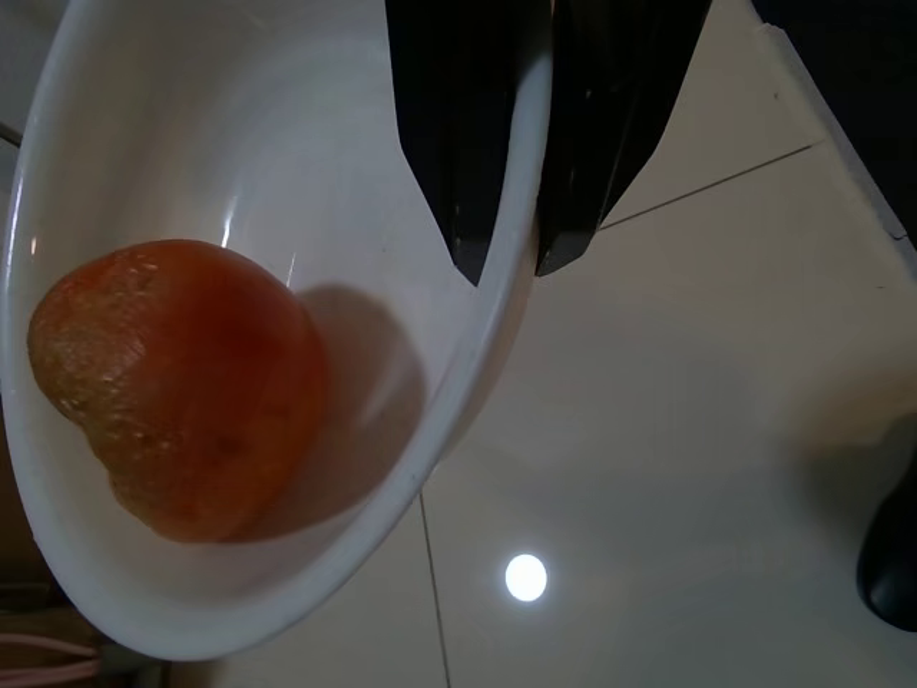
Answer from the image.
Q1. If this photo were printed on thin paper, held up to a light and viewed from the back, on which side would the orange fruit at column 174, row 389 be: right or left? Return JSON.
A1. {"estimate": "right"}

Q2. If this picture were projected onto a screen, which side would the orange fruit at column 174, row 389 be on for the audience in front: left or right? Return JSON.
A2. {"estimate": "left"}

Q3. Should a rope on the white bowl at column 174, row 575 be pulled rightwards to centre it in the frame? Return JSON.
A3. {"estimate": "yes"}

